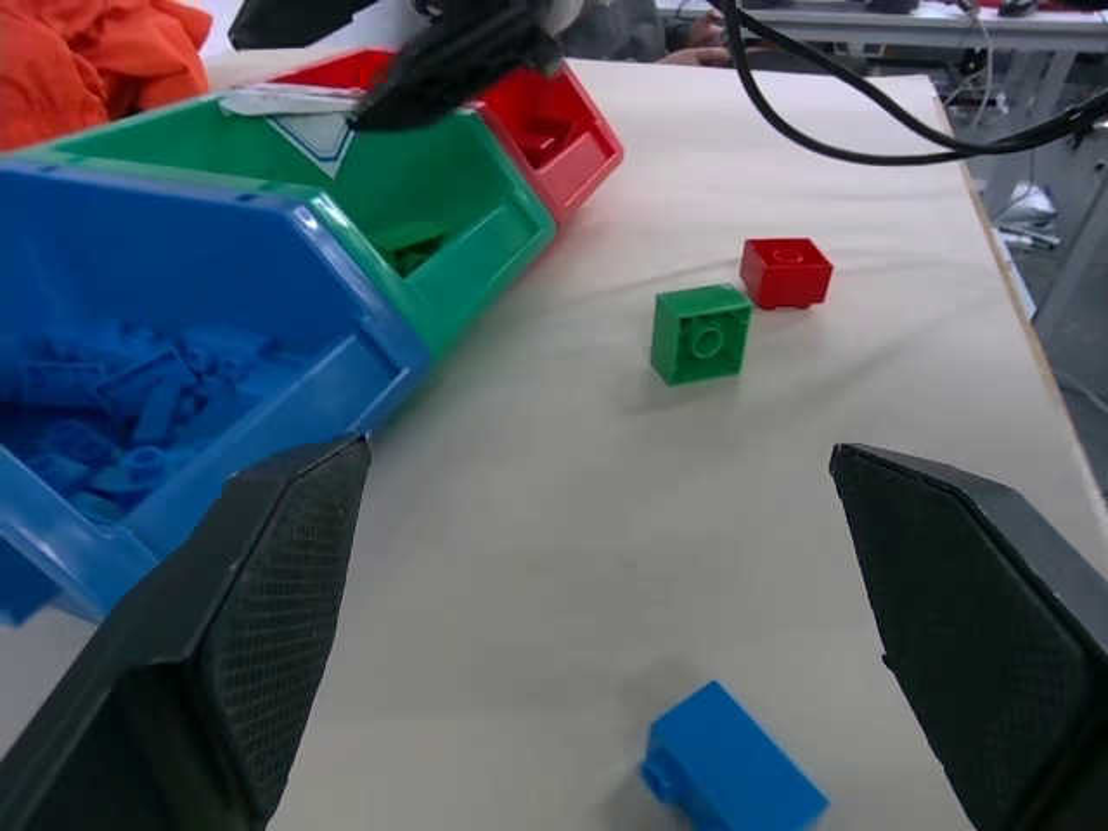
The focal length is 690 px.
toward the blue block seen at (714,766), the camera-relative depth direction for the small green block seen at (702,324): closer
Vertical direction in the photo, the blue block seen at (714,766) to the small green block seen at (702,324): up.
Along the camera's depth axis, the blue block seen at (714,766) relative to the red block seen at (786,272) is closer.
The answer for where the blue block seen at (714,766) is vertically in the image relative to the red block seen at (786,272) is down.
